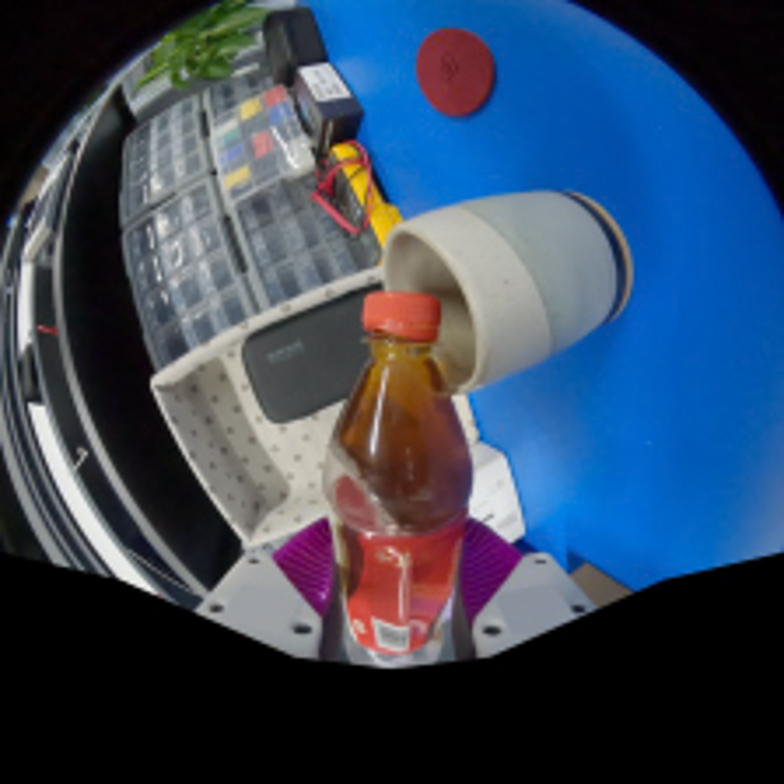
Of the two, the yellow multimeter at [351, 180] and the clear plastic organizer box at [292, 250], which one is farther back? The clear plastic organizer box.
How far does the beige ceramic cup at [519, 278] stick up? Roughly 10.5 centimeters.
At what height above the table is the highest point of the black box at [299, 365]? Roughly 21.7 centimeters.
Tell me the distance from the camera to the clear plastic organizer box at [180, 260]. Roughly 32.7 centimeters.
